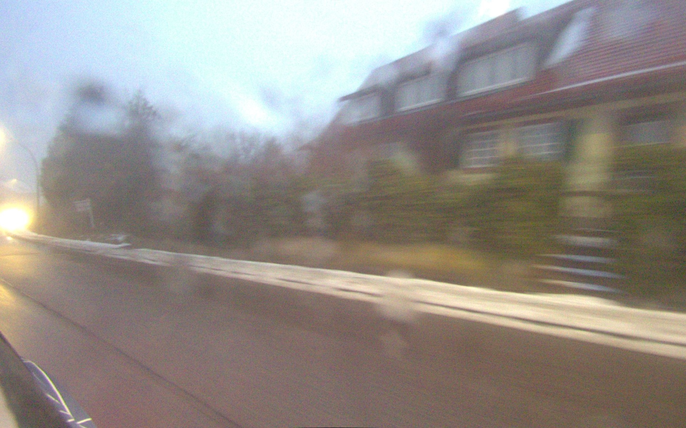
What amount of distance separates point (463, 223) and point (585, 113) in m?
3.95

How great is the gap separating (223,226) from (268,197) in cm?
236

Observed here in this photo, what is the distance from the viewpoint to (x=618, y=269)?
507cm

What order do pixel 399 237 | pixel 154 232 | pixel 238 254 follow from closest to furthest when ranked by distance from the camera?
1. pixel 399 237
2. pixel 238 254
3. pixel 154 232

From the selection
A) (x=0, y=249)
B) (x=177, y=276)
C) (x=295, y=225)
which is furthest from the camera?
(x=0, y=249)

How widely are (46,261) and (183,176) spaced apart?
17.8ft

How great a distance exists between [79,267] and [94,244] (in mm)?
8379

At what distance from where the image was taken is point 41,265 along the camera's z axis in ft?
37.3

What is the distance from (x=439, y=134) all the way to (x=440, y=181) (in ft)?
12.9

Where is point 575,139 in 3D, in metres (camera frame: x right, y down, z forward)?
(5.22, -1.56, 7.82)

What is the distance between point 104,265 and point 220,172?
4.54 meters

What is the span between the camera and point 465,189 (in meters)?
6.50

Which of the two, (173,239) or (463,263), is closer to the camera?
(463,263)

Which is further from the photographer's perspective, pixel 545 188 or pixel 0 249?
pixel 0 249

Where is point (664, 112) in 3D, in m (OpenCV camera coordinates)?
(6.20, -1.86, 6.77)

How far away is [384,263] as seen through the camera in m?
7.68

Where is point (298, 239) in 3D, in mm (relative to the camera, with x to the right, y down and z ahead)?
(-1039, 691, 9430)

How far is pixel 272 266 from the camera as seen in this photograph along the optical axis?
9377 millimetres

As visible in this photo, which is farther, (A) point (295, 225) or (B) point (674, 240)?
(A) point (295, 225)

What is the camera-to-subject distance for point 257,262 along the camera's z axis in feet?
33.4

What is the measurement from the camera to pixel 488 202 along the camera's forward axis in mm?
6184

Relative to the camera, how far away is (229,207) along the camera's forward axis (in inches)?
434

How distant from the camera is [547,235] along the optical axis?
19.8 feet
